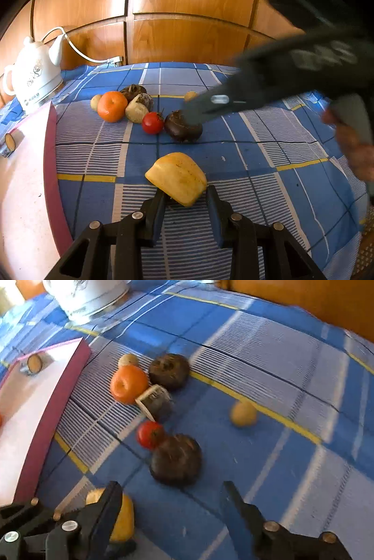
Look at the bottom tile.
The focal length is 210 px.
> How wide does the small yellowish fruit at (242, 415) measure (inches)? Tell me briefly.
Just about 1.0 inches.
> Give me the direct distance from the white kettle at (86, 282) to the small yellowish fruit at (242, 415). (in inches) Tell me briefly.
Straight line: 14.0 inches.
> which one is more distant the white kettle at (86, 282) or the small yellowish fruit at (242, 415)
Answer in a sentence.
That's the white kettle.
